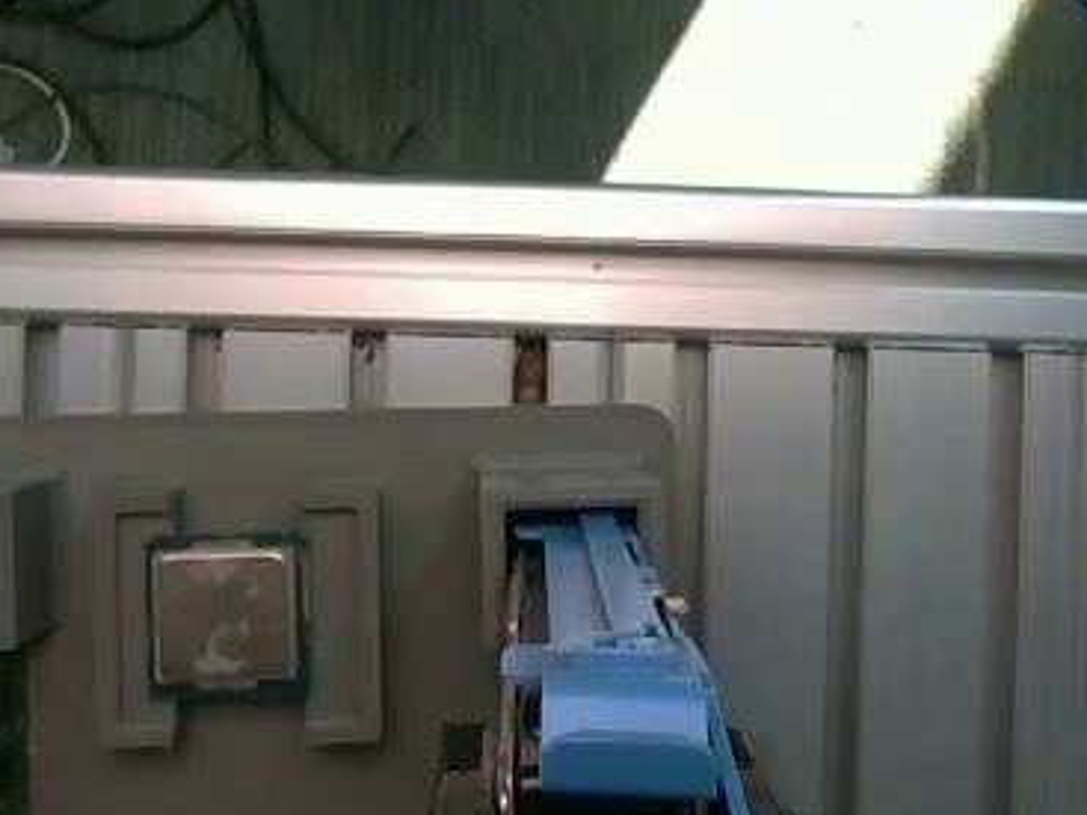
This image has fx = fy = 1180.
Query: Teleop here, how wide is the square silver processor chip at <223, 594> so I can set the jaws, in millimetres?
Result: Best guess: 33 millimeters.
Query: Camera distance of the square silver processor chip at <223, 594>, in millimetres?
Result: About 265 millimeters.
